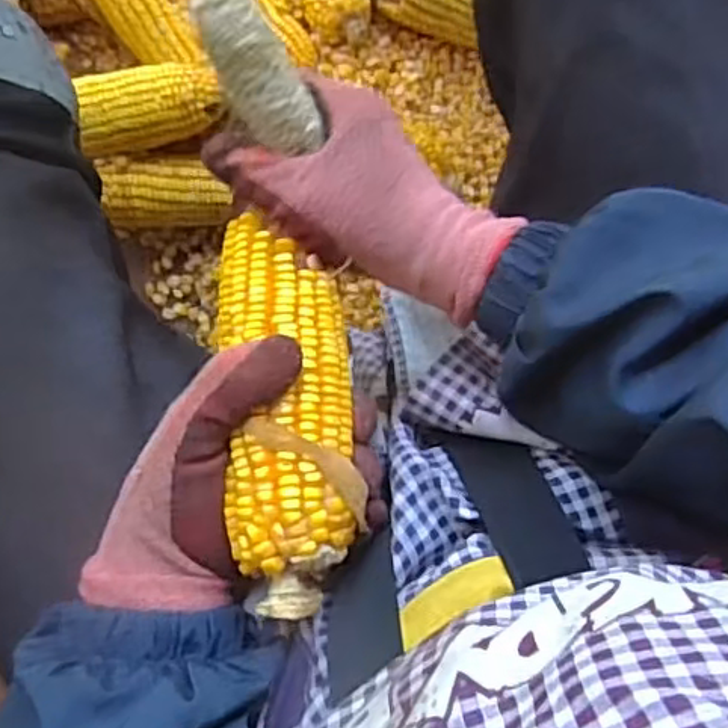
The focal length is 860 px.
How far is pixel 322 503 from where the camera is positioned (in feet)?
1.101

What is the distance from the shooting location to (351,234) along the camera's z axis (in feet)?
1.173

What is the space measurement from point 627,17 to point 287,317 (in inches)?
7.86

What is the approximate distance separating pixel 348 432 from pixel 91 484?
4.64 inches

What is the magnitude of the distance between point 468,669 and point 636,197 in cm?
19.2

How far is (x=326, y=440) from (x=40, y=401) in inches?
5.02

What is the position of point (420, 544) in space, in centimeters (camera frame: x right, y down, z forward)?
(2.5, 7.6, 36.2)

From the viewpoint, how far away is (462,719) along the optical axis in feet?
0.698

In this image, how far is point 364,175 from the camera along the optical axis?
1.168ft

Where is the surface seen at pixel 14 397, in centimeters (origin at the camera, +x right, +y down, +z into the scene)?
(-14.7, 1.4, 37.1)

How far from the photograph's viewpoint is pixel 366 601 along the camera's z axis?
35.2 centimetres

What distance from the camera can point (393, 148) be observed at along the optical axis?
362 millimetres

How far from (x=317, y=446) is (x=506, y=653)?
0.129 metres

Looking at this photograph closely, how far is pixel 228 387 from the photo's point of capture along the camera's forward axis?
328mm

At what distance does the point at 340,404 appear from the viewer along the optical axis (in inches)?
13.90

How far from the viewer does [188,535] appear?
34.4 centimetres

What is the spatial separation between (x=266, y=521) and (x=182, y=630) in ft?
0.181

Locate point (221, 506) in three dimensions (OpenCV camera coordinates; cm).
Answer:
(-5.6, 5.6, 34.4)
